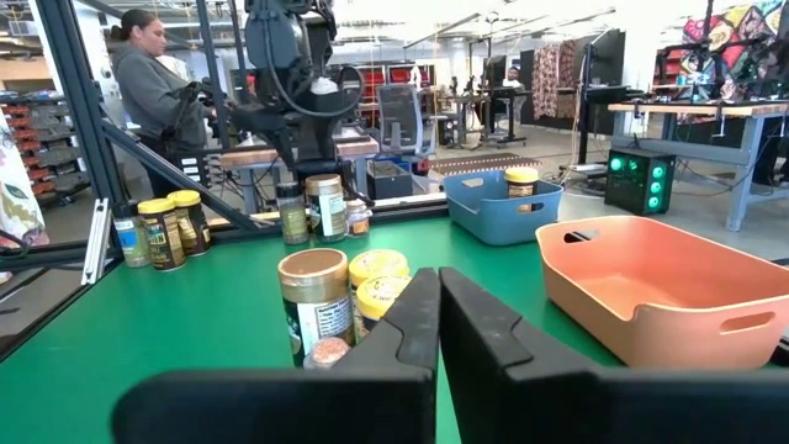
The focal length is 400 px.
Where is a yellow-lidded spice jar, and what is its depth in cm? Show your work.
Pixel: (157, 209)
Edges: (154, 199), (170, 269)
Apparent span = √((170 − 154)² + (269 − 199)²) = 72 px
Actual span ≈ 11.7 cm
Distance from the camera = focal length × actual span ÷ apparent span = 400 × 11.7 ÷ 72 = 65.0 cm
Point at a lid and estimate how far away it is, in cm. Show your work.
Pixel: (379, 291)
Edges: (361, 313), (390, 277)
Apparent span = √((390 − 361)² + (313 − 277)²) = 46 px
Actual span ≈ 3.6 cm
Distance from the camera = focal length × actual span ÷ apparent span = 400 × 3.6 ÷ 46 = 31.3 cm
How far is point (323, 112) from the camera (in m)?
0.545
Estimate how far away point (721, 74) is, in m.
2.818
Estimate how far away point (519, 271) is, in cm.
55.1
